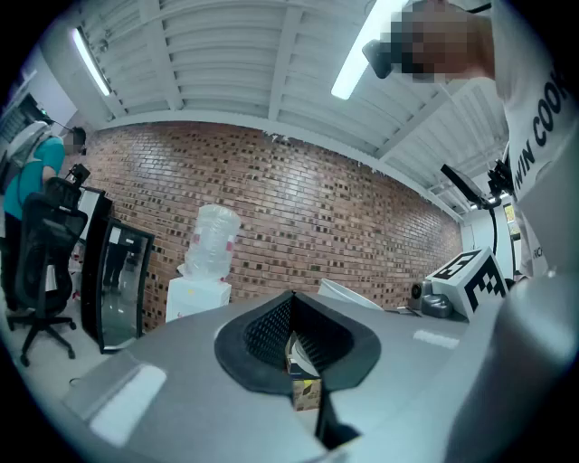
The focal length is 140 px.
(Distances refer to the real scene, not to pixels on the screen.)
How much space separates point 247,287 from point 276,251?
35.9 centimetres

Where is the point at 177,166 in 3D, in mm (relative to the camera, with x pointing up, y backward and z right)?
(611, -1037, -1101)

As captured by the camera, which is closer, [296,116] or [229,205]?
[229,205]

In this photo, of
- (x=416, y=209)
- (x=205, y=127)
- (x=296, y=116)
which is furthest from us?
(x=416, y=209)

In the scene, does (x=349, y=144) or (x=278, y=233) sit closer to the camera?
(x=278, y=233)

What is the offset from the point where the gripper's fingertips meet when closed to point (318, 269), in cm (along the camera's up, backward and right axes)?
(-29.6, -102.1, 23.4)

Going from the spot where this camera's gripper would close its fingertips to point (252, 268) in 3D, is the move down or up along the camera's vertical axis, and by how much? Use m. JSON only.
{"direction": "down", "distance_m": 0.250}

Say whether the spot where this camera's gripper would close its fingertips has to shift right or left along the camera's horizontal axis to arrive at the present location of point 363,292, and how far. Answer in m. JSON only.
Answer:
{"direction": "right", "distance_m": 0.700}

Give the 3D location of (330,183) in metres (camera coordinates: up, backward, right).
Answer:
(0.484, -1.357, 0.417)

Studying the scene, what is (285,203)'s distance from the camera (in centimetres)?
119.6

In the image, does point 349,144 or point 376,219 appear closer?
point 376,219

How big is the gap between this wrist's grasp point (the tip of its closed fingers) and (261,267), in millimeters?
987

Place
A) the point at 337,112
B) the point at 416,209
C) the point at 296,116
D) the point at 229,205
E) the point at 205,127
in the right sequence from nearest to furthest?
the point at 229,205 < the point at 205,127 < the point at 337,112 < the point at 296,116 < the point at 416,209

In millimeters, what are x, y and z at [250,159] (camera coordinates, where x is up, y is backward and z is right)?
(680, -1216, -395)

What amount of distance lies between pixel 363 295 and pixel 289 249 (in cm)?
86.2

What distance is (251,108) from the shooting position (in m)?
1.392

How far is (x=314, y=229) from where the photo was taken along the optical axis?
3.945 feet

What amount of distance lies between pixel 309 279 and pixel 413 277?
1.503m

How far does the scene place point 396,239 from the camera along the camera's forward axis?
141.8 centimetres

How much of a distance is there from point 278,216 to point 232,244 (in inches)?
19.26

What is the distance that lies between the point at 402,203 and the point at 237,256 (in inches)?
84.66

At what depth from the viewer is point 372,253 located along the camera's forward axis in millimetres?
1288

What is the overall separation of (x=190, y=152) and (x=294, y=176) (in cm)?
110.6

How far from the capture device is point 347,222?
1298 mm

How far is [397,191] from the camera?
1.624 m

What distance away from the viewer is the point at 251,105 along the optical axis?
137.0cm

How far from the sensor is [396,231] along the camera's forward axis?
1.444 m
